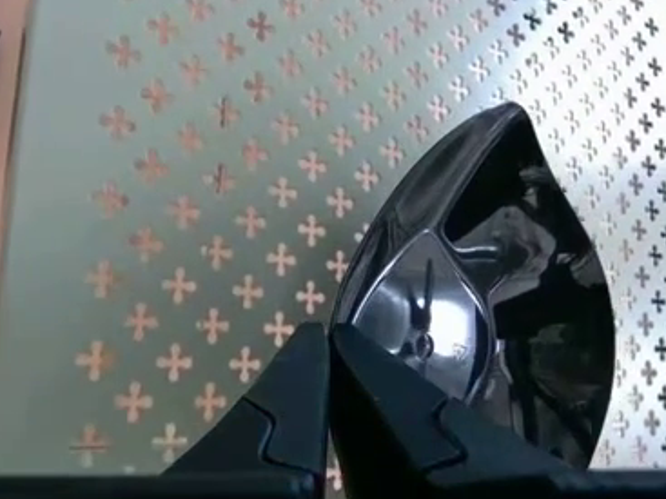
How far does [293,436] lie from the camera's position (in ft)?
0.213

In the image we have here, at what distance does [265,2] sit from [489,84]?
0.075 m

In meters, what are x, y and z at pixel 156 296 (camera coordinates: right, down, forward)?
(-0.036, 0.010, 0.118)

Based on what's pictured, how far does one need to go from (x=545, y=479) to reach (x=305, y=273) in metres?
0.099

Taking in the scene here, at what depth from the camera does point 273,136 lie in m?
0.139

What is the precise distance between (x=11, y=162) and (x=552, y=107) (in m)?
0.162

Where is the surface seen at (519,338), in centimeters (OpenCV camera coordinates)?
(4.4, 2.1, 14.4)

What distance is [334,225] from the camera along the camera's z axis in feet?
0.473

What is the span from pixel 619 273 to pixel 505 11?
9.2 centimetres

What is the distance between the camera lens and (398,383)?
3.21 inches

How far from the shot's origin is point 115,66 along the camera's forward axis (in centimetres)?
12.0

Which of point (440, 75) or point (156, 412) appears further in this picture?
point (440, 75)

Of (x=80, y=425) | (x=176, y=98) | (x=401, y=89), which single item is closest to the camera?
(x=80, y=425)

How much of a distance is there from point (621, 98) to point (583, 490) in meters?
0.210

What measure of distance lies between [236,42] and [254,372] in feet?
0.248

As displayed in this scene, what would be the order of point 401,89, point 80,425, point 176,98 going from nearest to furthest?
point 80,425 < point 176,98 < point 401,89

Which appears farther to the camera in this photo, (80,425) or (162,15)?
(162,15)

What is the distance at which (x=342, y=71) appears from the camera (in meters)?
0.153

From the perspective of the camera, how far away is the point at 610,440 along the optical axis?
0.610 feet

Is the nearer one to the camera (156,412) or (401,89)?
(156,412)

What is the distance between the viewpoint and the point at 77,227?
0.111 meters

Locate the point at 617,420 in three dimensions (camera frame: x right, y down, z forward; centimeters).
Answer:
(8.8, 5.3, 19.0)

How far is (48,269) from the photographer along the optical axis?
0.352ft
